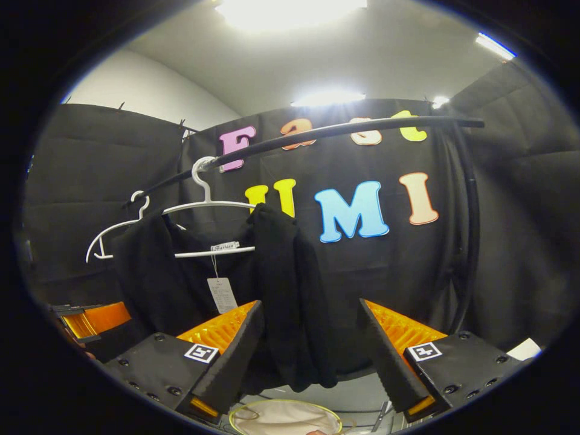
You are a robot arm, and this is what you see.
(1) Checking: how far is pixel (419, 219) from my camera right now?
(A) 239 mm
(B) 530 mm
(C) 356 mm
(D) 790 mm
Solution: (D) 790 mm
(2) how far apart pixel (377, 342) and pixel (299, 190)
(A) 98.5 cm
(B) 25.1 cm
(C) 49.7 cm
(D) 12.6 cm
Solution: (A) 98.5 cm
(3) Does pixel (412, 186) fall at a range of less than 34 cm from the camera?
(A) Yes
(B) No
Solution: (B) No
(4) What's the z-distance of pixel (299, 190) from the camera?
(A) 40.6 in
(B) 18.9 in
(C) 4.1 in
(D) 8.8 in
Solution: (A) 40.6 in
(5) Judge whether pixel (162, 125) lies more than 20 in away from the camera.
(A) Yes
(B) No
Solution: (A) Yes
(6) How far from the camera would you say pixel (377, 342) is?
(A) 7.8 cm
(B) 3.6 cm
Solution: (A) 7.8 cm
